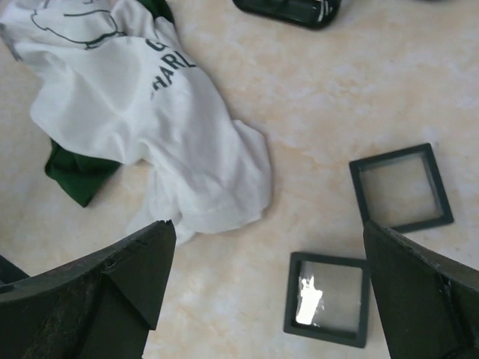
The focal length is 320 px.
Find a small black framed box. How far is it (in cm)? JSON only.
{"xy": [326, 315], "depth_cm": 28.4}
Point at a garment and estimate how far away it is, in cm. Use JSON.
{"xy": [130, 106], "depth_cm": 40.2}
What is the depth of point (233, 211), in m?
0.298
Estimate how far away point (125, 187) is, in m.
0.387
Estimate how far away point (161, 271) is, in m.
0.131
